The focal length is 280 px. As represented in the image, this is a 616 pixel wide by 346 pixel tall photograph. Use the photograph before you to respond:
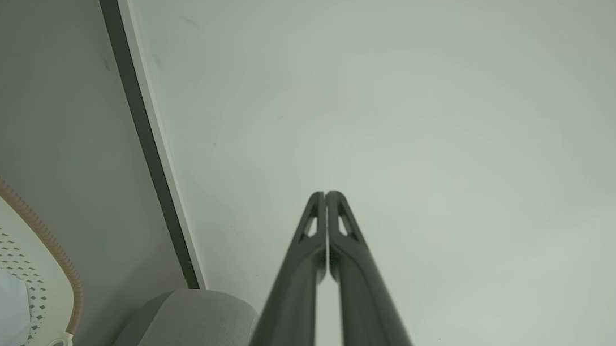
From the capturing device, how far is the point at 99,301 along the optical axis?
601mm

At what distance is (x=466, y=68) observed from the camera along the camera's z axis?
58.9 centimetres

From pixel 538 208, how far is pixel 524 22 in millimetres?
499

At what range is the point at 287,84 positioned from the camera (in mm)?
635

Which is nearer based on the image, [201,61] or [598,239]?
[201,61]

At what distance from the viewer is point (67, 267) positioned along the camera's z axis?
36.9 centimetres

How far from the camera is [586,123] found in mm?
613

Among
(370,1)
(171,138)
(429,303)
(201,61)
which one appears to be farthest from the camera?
(429,303)

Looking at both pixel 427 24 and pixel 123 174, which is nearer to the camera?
pixel 427 24

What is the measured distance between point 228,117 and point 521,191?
0.796 m

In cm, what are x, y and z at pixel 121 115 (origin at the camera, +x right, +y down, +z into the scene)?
(-44.2, -13.8, 66.1)

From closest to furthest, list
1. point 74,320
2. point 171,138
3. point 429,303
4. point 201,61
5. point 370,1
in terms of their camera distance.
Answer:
1. point 74,320
2. point 370,1
3. point 201,61
4. point 171,138
5. point 429,303

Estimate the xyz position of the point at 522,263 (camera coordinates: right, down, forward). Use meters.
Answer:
(0.684, 0.289, 0.824)

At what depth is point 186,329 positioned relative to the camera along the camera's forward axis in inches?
24.33

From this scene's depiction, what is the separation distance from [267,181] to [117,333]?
20.30 inches

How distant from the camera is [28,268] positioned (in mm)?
369

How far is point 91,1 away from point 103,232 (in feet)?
1.604

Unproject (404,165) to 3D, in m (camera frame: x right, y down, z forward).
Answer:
(0.252, -0.020, 0.706)

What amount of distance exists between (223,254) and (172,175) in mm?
306

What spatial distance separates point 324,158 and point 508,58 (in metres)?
0.470

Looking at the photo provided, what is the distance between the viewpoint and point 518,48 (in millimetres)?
560

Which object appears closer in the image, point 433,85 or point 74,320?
point 74,320

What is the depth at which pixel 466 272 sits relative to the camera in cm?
86.0
